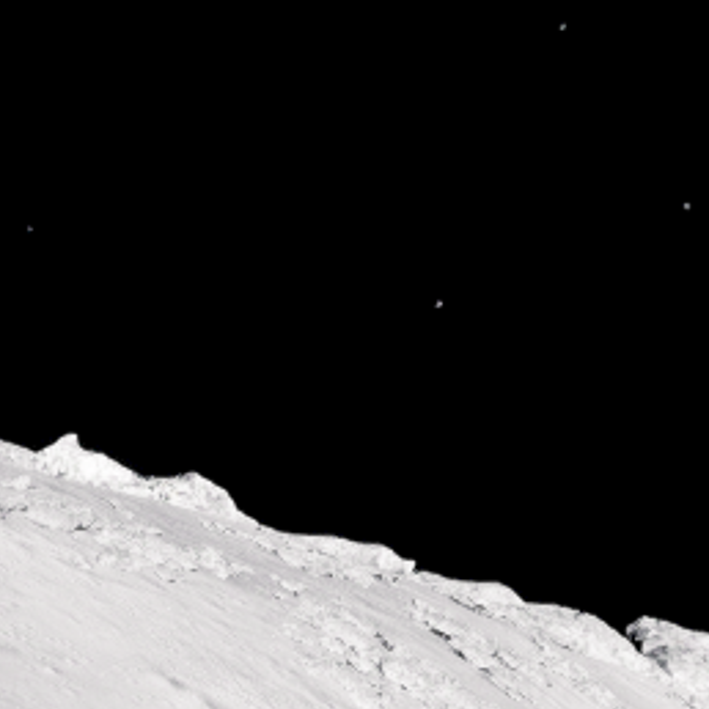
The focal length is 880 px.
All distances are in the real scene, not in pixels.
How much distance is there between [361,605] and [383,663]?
7.76 m

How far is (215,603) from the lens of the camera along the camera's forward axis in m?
26.7

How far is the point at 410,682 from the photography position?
86.7ft

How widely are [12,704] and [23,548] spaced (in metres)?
9.43

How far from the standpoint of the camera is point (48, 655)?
1853 cm

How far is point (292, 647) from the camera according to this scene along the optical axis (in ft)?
84.5

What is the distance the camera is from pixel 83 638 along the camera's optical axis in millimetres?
20264

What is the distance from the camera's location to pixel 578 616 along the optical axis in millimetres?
73618

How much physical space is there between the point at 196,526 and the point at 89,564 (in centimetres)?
1278

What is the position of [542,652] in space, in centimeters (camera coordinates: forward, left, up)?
(4496, -1008, -1635)

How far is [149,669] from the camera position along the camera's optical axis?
20.1 metres

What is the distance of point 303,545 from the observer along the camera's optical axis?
4219 cm

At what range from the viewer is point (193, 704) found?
62.8ft

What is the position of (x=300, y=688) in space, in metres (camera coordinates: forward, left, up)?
(22.95, 1.47, -9.35)

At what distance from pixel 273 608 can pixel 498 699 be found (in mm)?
9336

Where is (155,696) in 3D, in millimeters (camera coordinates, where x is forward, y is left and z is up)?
(18704, 4457, -7807)

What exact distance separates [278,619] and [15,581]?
893 centimetres
